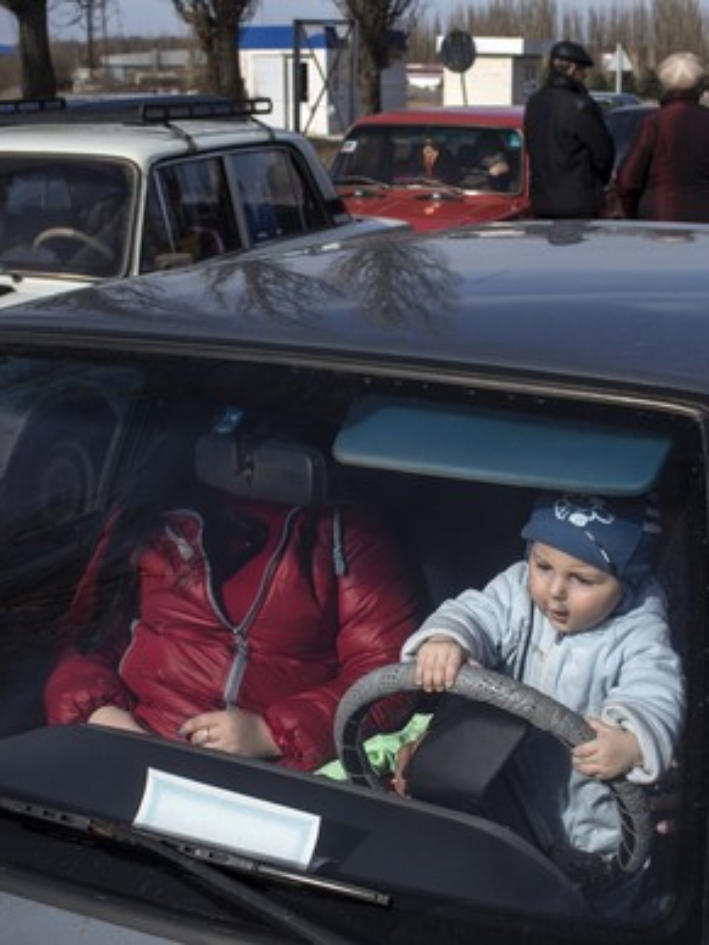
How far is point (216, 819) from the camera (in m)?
1.87
